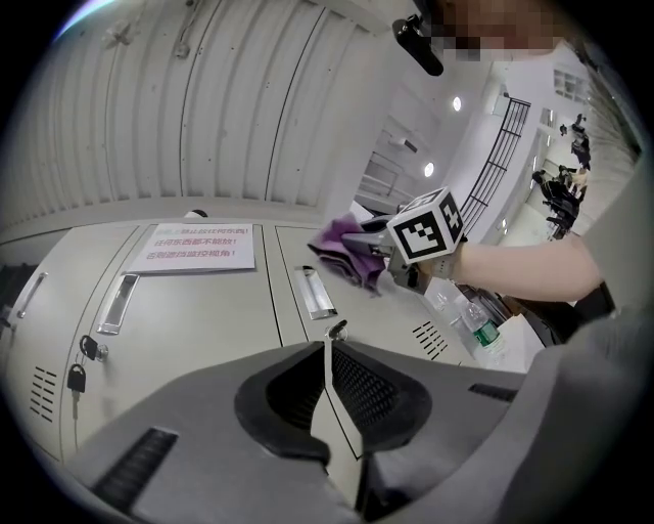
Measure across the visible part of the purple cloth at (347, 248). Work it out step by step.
Physical size ≈ 14.1 cm
Opposite edges: (327, 226), (376, 280)
Size in the image = √((376 − 327)² + (280 − 226)²) = 73 px
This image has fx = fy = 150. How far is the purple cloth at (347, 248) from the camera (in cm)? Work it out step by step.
Distance = focal length × physical size ÷ size in the image = 150 × 14.1 ÷ 73 = 29.0 cm
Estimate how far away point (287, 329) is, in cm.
18.1
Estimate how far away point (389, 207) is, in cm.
420.5
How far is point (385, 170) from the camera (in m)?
3.69
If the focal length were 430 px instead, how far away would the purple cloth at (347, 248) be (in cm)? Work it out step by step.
Distance = focal length × physical size ÷ size in the image = 430 × 14.1 ÷ 73 = 83.1 cm
